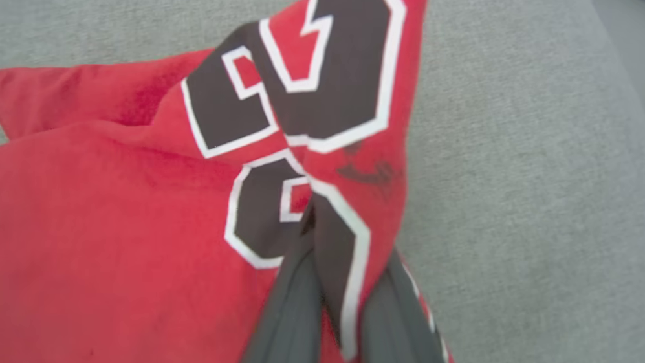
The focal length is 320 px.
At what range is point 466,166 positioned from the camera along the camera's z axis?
0.163 meters

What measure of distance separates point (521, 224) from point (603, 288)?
53mm

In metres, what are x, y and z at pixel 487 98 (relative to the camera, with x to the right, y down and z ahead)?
(0.092, -0.046, 0.171)

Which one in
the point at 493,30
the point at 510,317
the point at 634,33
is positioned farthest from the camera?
the point at 634,33

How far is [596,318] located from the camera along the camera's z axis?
5.81 inches

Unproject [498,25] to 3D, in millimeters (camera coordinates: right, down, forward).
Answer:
(106, -94, 181)

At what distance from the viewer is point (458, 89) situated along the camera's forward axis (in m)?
0.172

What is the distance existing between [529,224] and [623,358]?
79mm

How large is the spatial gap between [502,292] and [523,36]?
0.148 m

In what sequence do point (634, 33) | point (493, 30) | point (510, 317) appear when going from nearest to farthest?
point (510, 317), point (493, 30), point (634, 33)

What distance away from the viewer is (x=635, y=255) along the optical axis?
0.153 meters

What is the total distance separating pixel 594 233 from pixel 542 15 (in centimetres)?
13.4

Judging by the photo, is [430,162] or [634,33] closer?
[430,162]

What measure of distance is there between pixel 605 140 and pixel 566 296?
0.294 feet

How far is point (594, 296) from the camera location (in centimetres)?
15.0

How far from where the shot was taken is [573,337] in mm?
146

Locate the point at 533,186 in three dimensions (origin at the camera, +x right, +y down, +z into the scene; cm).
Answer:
(11.1, 0.3, 15.9)

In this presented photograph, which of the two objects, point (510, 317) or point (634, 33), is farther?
point (634, 33)

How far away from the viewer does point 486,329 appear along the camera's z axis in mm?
148

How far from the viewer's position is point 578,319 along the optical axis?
148mm

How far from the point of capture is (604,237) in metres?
0.155

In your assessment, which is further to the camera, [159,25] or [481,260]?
[159,25]

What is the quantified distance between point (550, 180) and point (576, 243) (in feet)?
0.112
